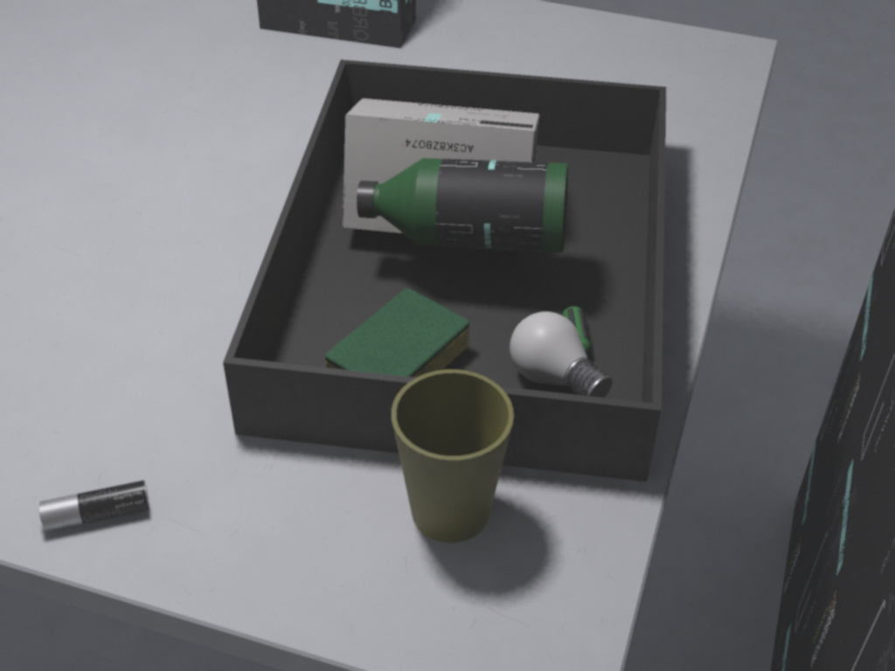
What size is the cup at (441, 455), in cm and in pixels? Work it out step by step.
True size ≈ 11.4 cm
Edges: (423, 532), (463, 370)
Apparent size = sqrt((463 - 423)^2 + (532 - 370)^2) = 167 px
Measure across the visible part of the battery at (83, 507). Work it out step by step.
True size ≈ 7.2 cm
Edges: (39, 516), (148, 494)
Apparent size = sqrt((148 - 39)^2 + (516 - 494)^2) = 111 px
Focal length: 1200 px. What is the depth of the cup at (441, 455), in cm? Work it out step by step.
Depth = focal length * true size / apparent size = 1200 * 11.4 / 167 = 81.9 cm
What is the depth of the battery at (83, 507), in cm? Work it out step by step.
Depth = focal length * true size / apparent size = 1200 * 7.2 / 111 = 77.8 cm
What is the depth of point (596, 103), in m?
1.099
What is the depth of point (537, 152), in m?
1.131
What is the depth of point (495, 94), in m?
1.107
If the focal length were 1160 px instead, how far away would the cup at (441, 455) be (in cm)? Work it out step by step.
Depth = focal length * true size / apparent size = 1160 * 11.4 / 167 = 79.2 cm
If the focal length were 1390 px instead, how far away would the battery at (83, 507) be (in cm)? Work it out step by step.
Depth = focal length * true size / apparent size = 1390 * 7.2 / 111 = 90.2 cm
